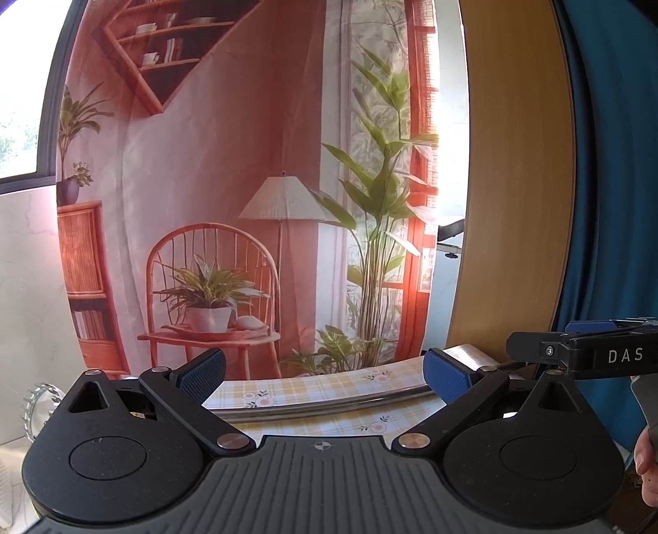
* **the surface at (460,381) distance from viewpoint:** 0.102 metres.
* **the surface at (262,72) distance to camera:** 0.706 metres.
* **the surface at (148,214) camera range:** 0.760 metres.
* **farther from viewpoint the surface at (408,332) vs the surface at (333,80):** The surface at (408,332).
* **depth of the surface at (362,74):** 0.754 metres.
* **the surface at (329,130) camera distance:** 0.790 metres.
